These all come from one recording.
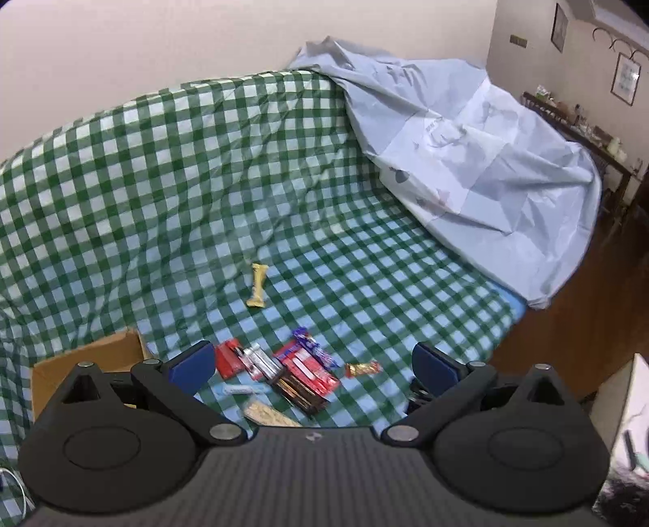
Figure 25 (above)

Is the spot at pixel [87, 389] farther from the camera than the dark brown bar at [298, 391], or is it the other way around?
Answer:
the dark brown bar at [298, 391]
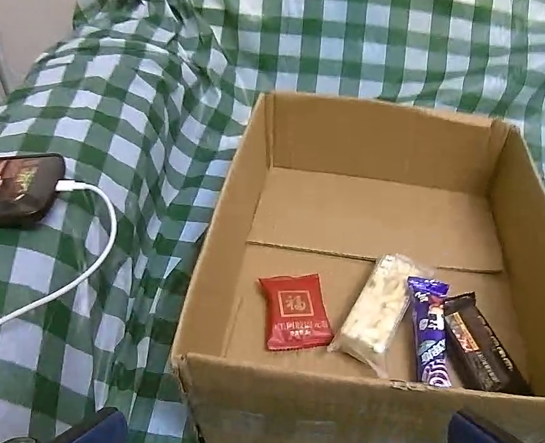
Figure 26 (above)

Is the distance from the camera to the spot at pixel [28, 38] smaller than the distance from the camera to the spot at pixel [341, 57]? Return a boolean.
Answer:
false
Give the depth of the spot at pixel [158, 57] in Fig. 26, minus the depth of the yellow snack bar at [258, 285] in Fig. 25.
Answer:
-109 mm
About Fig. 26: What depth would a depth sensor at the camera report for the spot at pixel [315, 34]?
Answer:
about 672 mm
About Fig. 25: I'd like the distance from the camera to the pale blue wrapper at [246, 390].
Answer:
about 552 mm
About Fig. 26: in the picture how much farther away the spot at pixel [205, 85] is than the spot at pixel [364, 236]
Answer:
about 164 mm
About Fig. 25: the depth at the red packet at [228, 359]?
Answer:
about 588 mm
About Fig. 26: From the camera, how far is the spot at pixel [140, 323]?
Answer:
about 442 mm
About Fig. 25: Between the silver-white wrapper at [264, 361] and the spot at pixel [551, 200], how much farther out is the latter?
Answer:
about 174 mm
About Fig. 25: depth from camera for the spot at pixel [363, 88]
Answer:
about 758 mm
